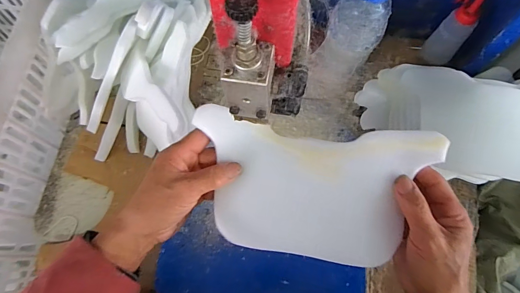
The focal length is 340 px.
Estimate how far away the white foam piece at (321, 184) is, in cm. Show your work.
Edge pixels: (192, 123), (446, 156)
Real size ~ 25.5 cm
Size in the image = sqrt((446 - 192)**2 + (156 - 123)**2) = 256 px
Distance from the camera = focal length * real size / size in the image = 340 * 25.5 / 256 = 33.9 cm
